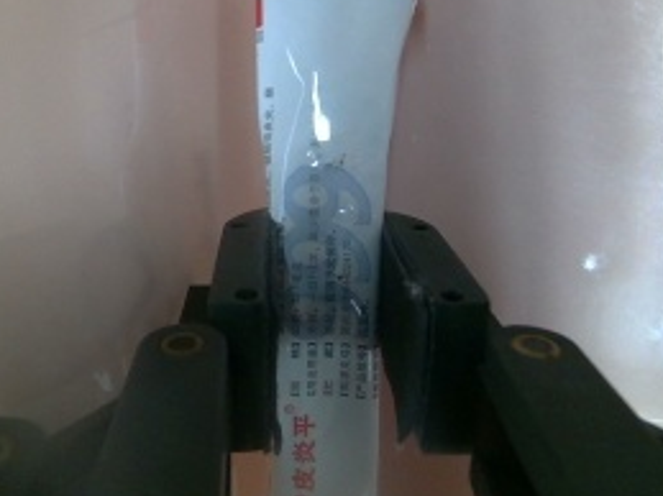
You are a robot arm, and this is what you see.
i need the depth for the surface at 613,249
In millimeters, please. A rough figure will do. Format: JSON
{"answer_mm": 124}
What's the distance to the surface at 334,185 from the camera position? In millimeters, please. A rough figure will do. Format: JSON
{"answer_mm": 94}
In this image, is the surface at 405,374 over 210 mm away from the camera? Format: JSON
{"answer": false}
How far from the camera would you say the surface at 426,379 is? In millimeters, please. A rough figure will do. Format: JSON
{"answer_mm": 78}
In three-dimensional space, how far apart are the white ointment tube at pixel 328,236 and the surface at 426,379? In millimeters, please. A rough figure will do. Format: JSON
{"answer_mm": 30}
What is the distance between the camera and the surface at 359,338? In millimeters, please. A rough figure will do. Format: JSON
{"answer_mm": 99}
Could you estimate how far the white ointment tube at pixel 328,236 is from the camera? In millimeters, please. A rough figure will do. Format: JSON
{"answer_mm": 96}
Compute the depth of the surface at 354,351 in camera coordinates. In millimeters, please. A rough figure will do. Format: JSON
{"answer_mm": 100}
